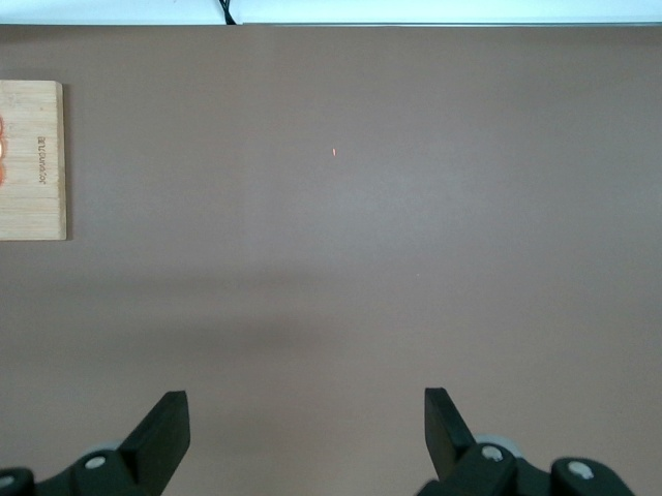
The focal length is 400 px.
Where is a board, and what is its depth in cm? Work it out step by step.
Pixel: (31, 159)
Opposite edges: (33, 81), (33, 240)
Span in the image = 240 - 81 = 159 px
Actual span ~ 23.8 cm
Depth = focal length * actual span / span in the image = 400 * 23.8 / 159 = 59.9 cm
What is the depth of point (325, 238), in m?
0.622
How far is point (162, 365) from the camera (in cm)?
62.6
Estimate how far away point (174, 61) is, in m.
0.607
